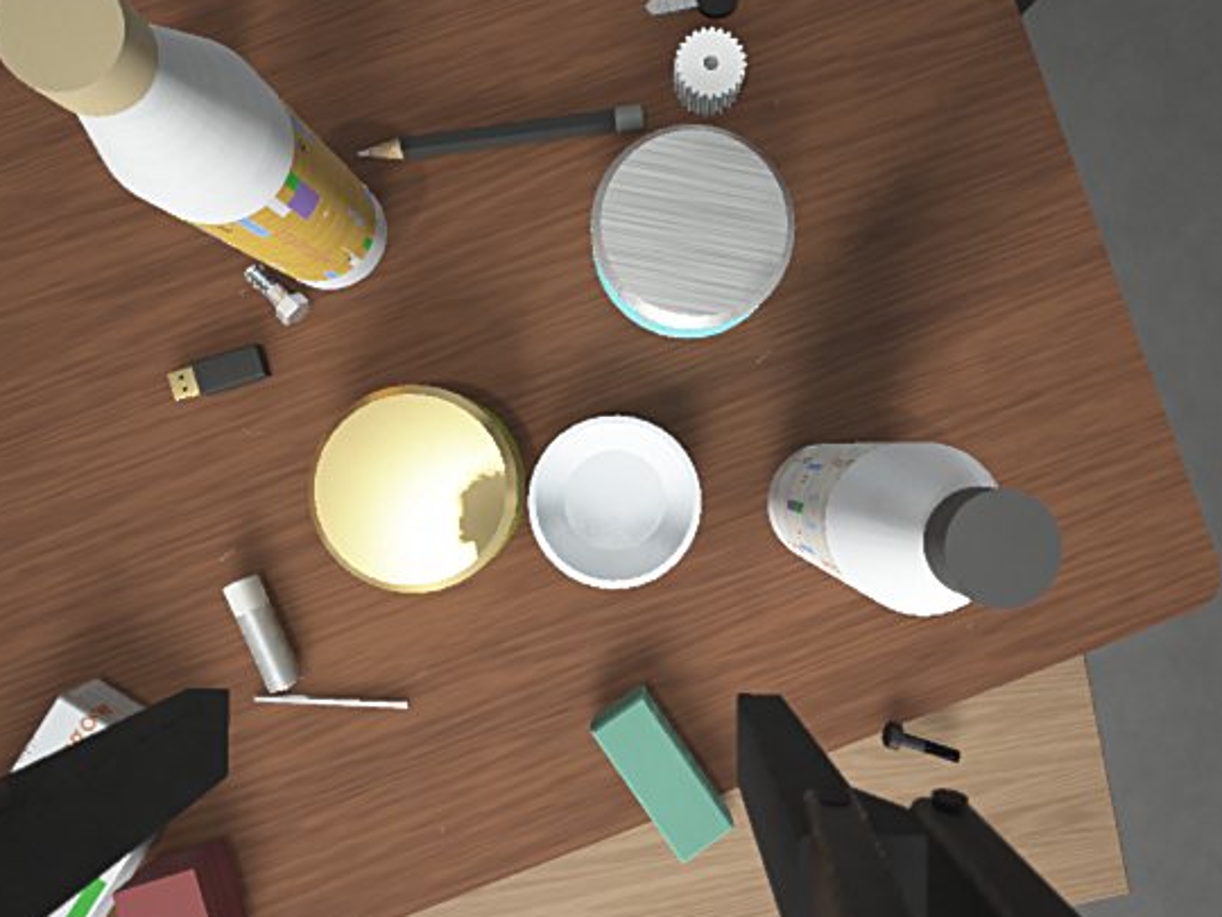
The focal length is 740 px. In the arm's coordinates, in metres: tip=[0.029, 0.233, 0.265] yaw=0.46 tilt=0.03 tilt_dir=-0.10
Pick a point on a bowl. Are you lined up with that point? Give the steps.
Bowl: at (614, 501)
Where the gripper would land: (558, 573)
Error right in the picture: about 0.025 m
Error up in the picture: about 0.033 m
Picture right, in the arm's axes = (cos(yaw), sin(yaw)) = (cos(0.46), sin(0.46)) = (0.896, 0.444)
Picture up, in the arm's axes = (-sin(yaw), cos(yaw)) = (-0.444, 0.896)
Move = error right * picture right + error up * picture up = 0.025 * (0.896, 0.444) + 0.033 * (-0.444, 0.896) = (0.008, 0.041) m
Target = tip + move = (0.029, 0.233) + (0.008, 0.041) = (0.037, 0.274) m
Length of the move = sqrt(0.008^2 + 0.041^2) = 0.042 m
Lined up (within 0.02 m)? 0.042 >= 0.02, so no
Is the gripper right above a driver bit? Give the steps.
Driver bit: at (331, 700)
Where the gripper would land: (558, 573)
Error right in the picture: about -0.100 m
Error up in the picture: about -0.057 m
Picture right, in the arm's axes = (cos(yaw), sin(yaw)) = (cos(0.46), sin(0.46)) = (0.896, 0.444)
Picture up, in the arm's axes = (-sin(yaw), cos(yaw)) = (-0.444, 0.896)
Move = error right * picture right + error up * picture up = -0.100 * (0.896, 0.444) + (-0.057) * (-0.444, 0.896) = (-0.064, -0.095) m
Target = tip + move = (0.029, 0.233) + (-0.064, -0.095) = (-0.035, 0.138) m
Length of the move = sqrt((-0.064)^2 + (-0.095)^2) = 0.115 m
Lined up (within 0.02 m)? 0.115 >= 0.02, so no
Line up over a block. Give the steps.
Block: at (661, 773)
Where the gripper would land: (558, 573)
Error right in the picture: about 0.047 m
Error up in the picture: about -0.083 m
Picture right, in the arm's axes = (cos(yaw), sin(yaw)) = (cos(0.46), sin(0.46)) = (0.896, 0.444)
Picture up, in the arm's axes = (-sin(yaw), cos(yaw)) = (-0.444, 0.896)
Move = error right * picture right + error up * picture up = 0.047 * (0.896, 0.444) + (-0.083) * (-0.444, 0.896) = (0.079, -0.054) m
Target = tip + move = (0.029, 0.233) + (0.079, -0.054) = (0.108, 0.179) m
Length of the move = sqrt(0.079^2 + (-0.054)^2) = 0.096 m
Lined up before moving (within 0.02 m)? 0.096 >= 0.02, so no
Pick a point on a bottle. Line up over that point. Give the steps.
Bottle: at (915, 526)
Where the gripper would land: (558, 573)
Error right in the picture: about 0.109 m
Error up in the picture: about 0.037 m
Picture right, in the arm's axes = (cos(yaw), sin(yaw)) = (cos(0.46), sin(0.46)) = (0.896, 0.444)
Picture up, in the arm's axes = (-sin(yaw), cos(yaw)) = (-0.444, 0.896)
Move = error right * picture right + error up * picture up = 0.109 * (0.896, 0.444) + 0.037 * (-0.444, 0.896) = (0.081, 0.082) m
Target = tip + move = (0.029, 0.233) + (0.081, 0.082) = (0.110, 0.315) m
Length of the move = sqrt(0.081^2 + 0.082^2) = 0.115 m
Lined up before moving (within 0.02 m)? 0.115 >= 0.02, so no
